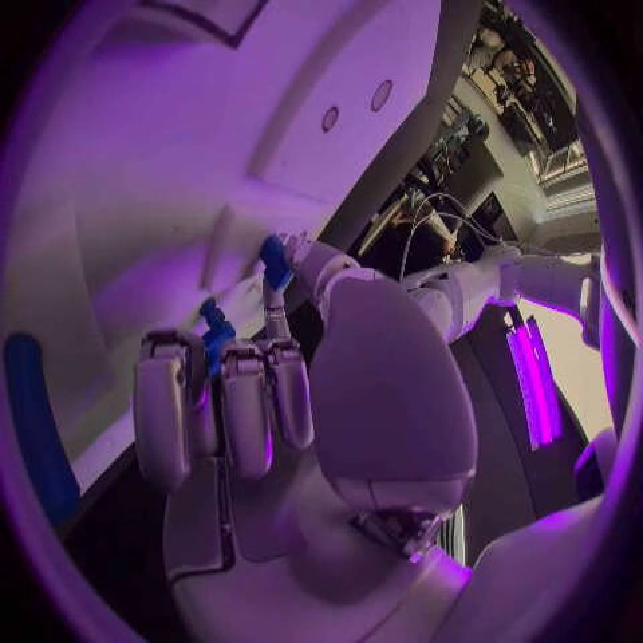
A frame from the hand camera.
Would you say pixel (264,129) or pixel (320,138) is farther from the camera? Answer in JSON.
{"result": "pixel (320,138)"}
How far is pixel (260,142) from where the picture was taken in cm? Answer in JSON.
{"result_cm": 6.5}
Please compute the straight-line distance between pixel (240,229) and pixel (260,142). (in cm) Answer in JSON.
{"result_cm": 4.1}
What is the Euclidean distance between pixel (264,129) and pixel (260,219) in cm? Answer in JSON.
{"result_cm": 4.8}
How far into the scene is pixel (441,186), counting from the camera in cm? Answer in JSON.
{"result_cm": 51.1}
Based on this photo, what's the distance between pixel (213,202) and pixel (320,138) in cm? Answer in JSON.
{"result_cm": 6.5}
